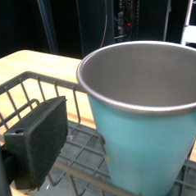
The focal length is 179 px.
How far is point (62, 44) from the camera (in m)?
1.531
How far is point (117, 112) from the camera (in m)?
0.083
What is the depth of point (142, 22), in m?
1.880
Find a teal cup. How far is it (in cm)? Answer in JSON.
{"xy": [153, 123], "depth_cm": 8.1}
